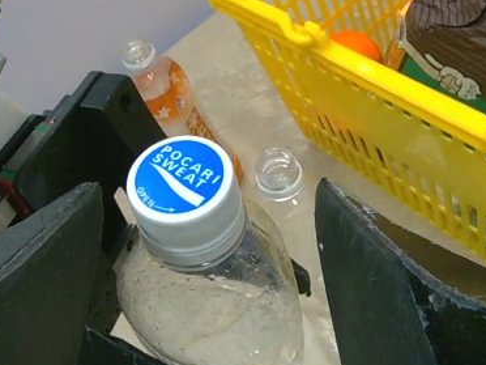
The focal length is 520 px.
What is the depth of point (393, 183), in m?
0.47
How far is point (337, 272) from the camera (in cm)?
11.9
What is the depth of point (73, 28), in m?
0.74
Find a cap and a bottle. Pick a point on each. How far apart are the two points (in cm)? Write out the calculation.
Cap: at (183, 191), depth: about 13.4 cm
Bottle: at (207, 280), depth: about 14.9 cm
Difference across the image: about 2.8 cm
Depth difference = 14.9 - 13.4 = 1.5 cm
Total distance = sqrt(difference across the image^2 + depth difference^2) = sqrt(2.8^2 + 1.5^2) = 3.2 cm
